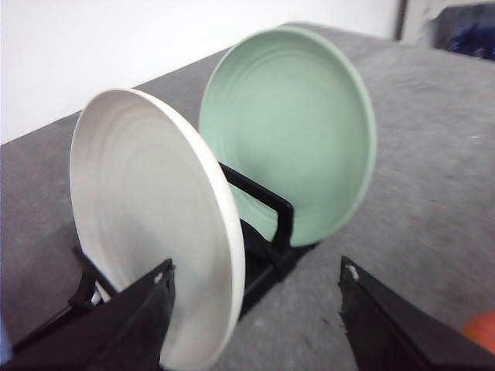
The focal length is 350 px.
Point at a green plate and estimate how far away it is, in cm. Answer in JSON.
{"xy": [288, 117], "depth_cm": 34.6}
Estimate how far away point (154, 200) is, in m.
0.279
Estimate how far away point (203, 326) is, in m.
0.243
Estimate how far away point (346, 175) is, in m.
0.307
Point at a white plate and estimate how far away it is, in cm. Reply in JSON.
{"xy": [153, 201], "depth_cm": 28.0}
